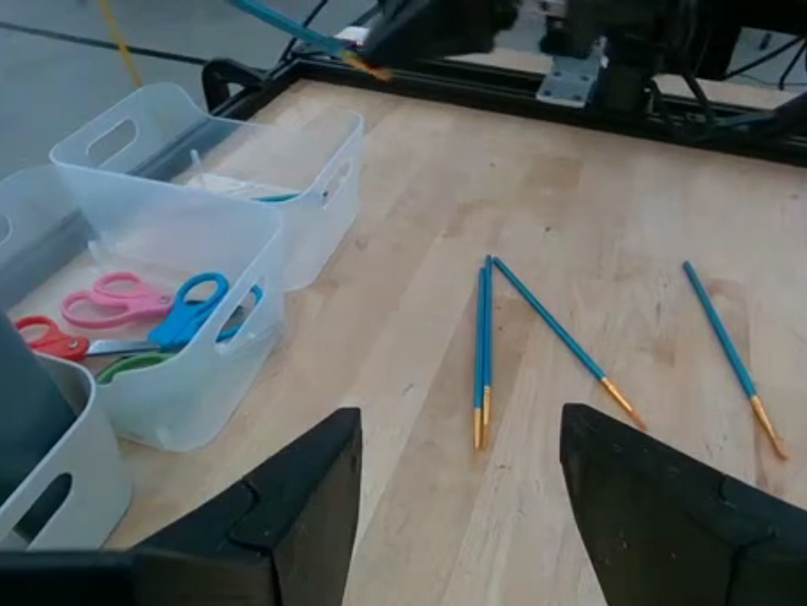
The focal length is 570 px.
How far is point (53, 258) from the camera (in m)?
0.416
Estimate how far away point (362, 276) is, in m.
0.427
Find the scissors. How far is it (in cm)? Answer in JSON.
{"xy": [138, 301], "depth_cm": 39.0}
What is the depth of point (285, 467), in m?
0.079
